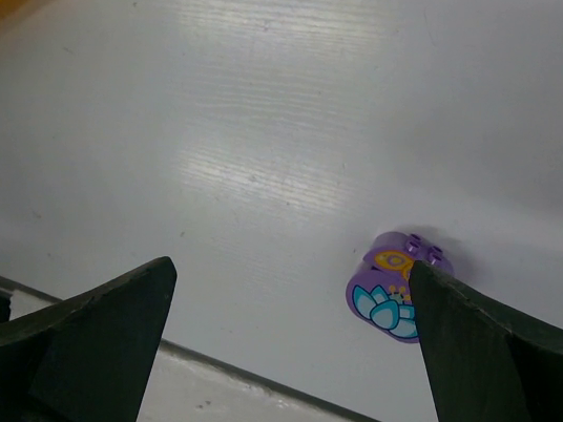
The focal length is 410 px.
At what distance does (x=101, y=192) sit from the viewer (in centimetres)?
37.2

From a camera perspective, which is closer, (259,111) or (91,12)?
(259,111)

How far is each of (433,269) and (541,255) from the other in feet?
0.568

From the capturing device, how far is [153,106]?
1.084ft

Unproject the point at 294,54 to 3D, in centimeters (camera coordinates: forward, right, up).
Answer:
(28.0, 0.9, 10.6)

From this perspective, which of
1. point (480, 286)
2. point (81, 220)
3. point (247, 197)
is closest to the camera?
point (480, 286)

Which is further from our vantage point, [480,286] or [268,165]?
[268,165]

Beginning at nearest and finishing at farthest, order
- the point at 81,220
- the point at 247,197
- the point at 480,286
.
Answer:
the point at 480,286 → the point at 247,197 → the point at 81,220

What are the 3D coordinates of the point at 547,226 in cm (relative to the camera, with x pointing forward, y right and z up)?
(24.8, 16.7, -0.9)

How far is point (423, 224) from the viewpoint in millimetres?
276

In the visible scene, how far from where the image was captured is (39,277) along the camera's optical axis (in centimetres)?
43.1

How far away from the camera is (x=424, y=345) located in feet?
0.417

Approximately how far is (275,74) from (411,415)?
0.278 metres

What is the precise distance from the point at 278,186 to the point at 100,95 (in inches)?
6.68

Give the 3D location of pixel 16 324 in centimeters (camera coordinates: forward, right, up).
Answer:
(9.1, -5.7, -2.5)

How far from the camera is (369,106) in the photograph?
0.271 m

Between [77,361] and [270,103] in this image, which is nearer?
[77,361]

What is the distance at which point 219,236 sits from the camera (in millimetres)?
338

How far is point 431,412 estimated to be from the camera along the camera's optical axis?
1.008 feet

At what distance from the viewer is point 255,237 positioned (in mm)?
326

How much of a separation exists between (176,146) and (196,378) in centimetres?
21.1

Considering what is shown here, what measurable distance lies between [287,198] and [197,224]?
0.083 m

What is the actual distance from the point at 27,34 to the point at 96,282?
0.225m
